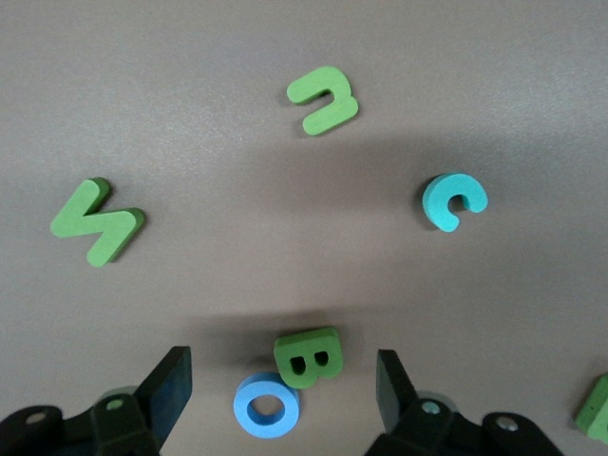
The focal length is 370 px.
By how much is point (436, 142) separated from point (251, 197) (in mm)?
84

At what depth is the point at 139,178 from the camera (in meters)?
0.165

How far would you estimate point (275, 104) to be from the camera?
157 millimetres

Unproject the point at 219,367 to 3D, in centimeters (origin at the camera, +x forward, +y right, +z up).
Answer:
(18.3, -4.3, -6.7)

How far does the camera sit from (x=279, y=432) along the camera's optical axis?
0.182m

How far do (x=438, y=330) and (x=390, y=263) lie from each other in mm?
41

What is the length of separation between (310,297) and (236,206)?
0.055 metres

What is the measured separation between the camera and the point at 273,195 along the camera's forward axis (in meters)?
0.165

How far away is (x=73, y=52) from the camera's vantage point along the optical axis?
15.4cm

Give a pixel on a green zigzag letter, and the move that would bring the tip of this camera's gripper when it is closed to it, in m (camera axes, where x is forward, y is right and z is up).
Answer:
(97, 221), offset (-0.002, -0.083, 0.067)

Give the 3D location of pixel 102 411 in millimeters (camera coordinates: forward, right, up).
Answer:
(104, -59, -51)

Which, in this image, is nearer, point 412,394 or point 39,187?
point 412,394

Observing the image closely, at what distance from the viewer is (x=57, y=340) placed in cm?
18.2

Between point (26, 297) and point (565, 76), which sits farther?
point (26, 297)

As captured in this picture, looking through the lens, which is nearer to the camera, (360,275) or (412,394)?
(412,394)

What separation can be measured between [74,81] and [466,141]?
0.171m

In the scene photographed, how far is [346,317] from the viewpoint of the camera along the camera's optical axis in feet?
0.578

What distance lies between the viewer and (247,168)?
163 mm
